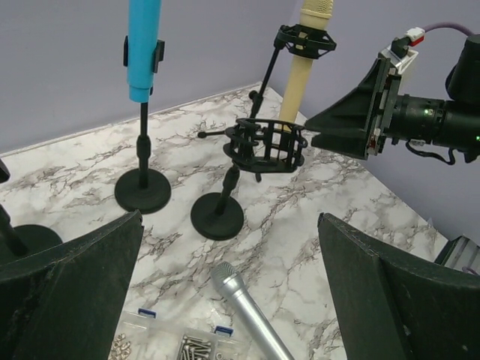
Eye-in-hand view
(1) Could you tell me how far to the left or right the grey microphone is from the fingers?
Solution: 1.5 centimetres to the left
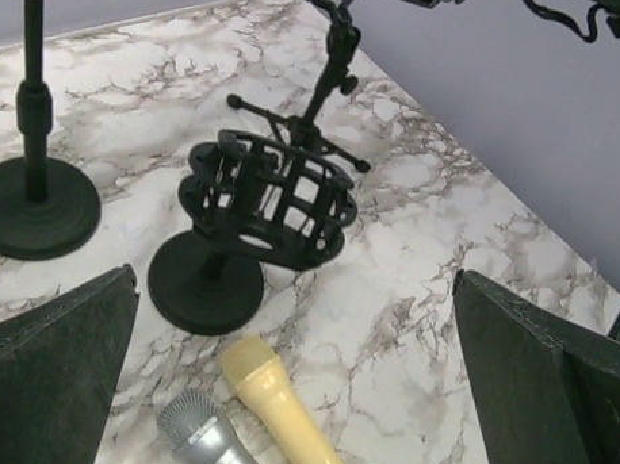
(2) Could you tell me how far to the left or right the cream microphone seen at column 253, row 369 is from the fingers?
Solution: 4.4 centimetres to the left
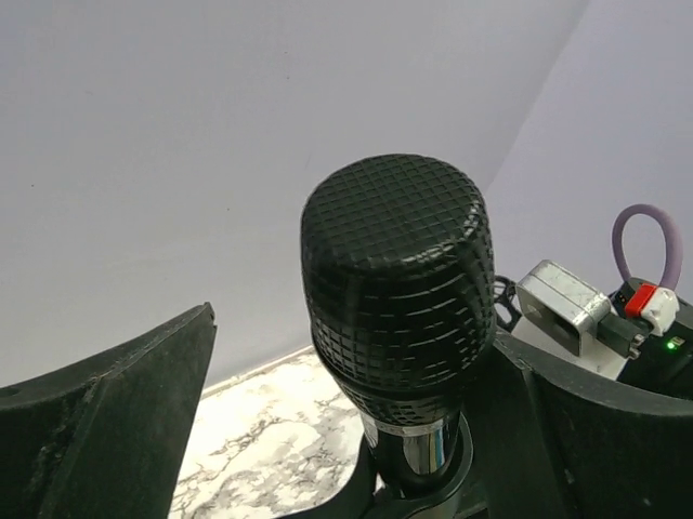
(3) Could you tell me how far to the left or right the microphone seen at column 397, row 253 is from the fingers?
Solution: 1.5 centimetres to the right
